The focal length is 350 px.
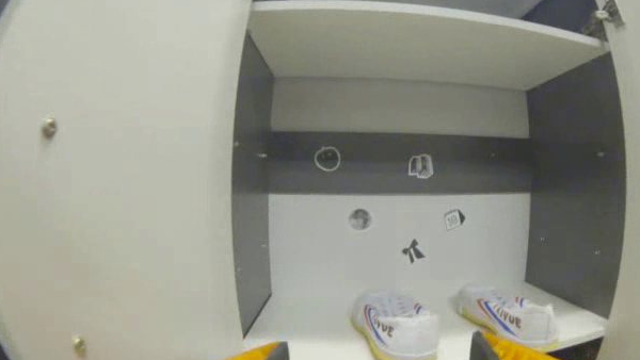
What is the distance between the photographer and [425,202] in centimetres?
62.4

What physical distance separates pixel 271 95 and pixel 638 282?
2.243 feet

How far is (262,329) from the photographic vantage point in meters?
0.459

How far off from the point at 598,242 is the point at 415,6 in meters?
0.475

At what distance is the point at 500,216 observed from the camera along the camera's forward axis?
2.056ft

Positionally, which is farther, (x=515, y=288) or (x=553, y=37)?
(x=515, y=288)

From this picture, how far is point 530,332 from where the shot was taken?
1.025 feet

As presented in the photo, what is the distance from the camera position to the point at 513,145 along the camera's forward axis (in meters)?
0.621

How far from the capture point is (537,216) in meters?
0.578

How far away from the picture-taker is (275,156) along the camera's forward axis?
2.009 ft

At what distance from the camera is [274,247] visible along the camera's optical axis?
61.8 cm

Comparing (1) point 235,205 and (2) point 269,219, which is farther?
(2) point 269,219

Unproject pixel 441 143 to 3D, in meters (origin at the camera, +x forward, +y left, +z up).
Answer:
(0.621, -0.231, 0.081)

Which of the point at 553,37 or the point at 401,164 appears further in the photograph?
the point at 401,164

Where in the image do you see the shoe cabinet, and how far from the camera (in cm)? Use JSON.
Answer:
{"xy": [411, 42], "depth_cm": 44.2}

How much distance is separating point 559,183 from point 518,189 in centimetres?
12.5

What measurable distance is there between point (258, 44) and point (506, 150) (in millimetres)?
526

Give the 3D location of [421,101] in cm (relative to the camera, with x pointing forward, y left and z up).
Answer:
(62.3, -19.4, 17.4)
